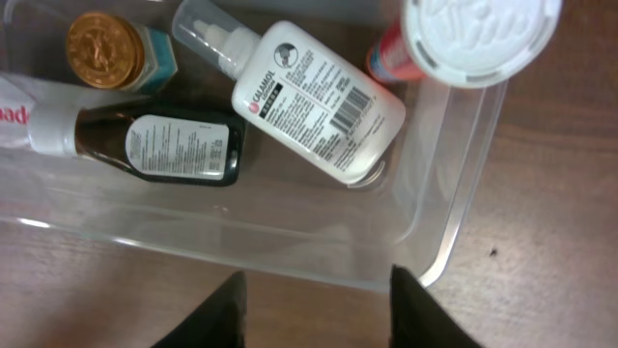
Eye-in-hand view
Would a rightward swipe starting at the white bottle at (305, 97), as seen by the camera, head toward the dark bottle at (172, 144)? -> no
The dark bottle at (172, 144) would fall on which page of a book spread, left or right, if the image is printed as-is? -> left
